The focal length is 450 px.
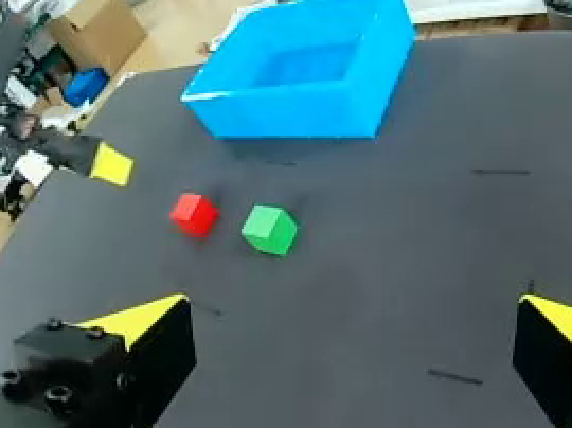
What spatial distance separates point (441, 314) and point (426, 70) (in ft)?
0.849

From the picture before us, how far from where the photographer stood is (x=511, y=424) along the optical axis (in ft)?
0.706

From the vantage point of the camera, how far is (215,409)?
1.071ft

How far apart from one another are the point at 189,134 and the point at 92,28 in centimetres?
314.1

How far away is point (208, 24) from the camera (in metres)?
2.779

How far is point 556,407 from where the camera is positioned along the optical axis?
0.259 ft

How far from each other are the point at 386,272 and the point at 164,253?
0.248 metres

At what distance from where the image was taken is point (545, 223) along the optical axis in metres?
0.270

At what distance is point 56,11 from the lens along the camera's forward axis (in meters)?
3.408

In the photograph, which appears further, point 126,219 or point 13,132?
point 126,219

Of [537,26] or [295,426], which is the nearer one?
[295,426]

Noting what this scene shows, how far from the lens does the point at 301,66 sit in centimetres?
53.8

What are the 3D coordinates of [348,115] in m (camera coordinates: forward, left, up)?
(0.391, -0.055, 0.088)

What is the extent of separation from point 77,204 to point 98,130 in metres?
0.186

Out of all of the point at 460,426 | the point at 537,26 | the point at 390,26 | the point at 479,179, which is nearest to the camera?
the point at 460,426

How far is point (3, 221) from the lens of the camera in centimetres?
306.5

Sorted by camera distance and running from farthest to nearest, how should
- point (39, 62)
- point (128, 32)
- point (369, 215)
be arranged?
point (39, 62) > point (128, 32) > point (369, 215)

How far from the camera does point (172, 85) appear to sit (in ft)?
2.316

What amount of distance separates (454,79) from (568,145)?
0.142 m

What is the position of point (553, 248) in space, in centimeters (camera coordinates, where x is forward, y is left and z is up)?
(25.7, -17.3, -2.8)

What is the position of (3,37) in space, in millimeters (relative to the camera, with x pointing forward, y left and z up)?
(275, 225, 121)

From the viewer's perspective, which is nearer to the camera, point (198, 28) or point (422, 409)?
point (422, 409)

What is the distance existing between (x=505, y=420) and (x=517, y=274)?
0.322 feet
